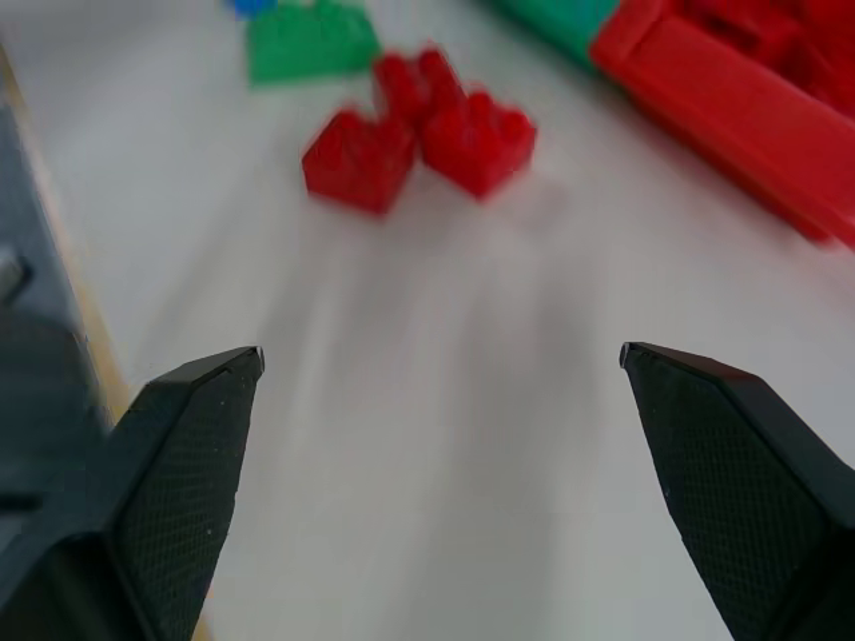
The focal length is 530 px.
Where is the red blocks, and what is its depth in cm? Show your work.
Position in the image: (360, 159)
Endpoints: (314, 140), (407, 172)
Span in pixels = √((407 − 314)² + (172 − 140)²) = 98 px
Physical span ≈ 3.5 cm
Depth = focal length × physical span ÷ span in pixels = 530 × 3.5 ÷ 98 = 18.9 cm
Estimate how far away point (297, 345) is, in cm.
16.3
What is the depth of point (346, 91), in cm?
22.9
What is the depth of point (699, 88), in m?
0.18
